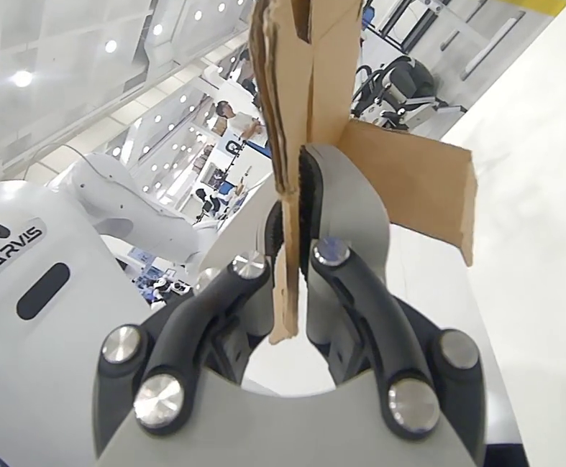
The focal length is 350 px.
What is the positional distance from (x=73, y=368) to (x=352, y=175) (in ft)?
1.291

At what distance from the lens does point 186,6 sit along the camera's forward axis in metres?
6.068

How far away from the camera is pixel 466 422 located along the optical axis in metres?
0.067

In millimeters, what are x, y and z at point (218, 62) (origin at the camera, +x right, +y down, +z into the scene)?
(-1180, -3404, 6509)

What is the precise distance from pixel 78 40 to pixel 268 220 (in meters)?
6.159

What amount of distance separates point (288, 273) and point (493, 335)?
0.393 metres

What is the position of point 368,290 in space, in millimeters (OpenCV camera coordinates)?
(21, 13, 82)

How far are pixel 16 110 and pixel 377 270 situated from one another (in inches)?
239.95

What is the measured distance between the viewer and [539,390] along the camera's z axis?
34.3cm

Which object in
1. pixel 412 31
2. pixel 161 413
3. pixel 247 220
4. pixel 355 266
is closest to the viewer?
pixel 161 413

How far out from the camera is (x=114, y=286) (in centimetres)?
45.4

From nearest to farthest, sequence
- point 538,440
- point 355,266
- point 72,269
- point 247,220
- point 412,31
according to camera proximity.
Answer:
1. point 355,266
2. point 247,220
3. point 538,440
4. point 72,269
5. point 412,31

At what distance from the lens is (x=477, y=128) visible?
61.4 cm

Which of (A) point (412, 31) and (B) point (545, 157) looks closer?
(B) point (545, 157)

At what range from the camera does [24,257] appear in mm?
350

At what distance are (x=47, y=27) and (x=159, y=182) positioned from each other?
9.881 feet

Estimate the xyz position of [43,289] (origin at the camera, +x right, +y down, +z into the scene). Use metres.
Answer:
(-0.244, 0.059, 0.368)

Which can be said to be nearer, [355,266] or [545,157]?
[355,266]

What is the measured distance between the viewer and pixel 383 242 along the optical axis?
0.326 feet

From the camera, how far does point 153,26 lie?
5822 millimetres

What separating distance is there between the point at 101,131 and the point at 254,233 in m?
6.837

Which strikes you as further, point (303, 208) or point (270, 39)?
point (303, 208)

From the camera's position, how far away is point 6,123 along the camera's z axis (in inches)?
180.76
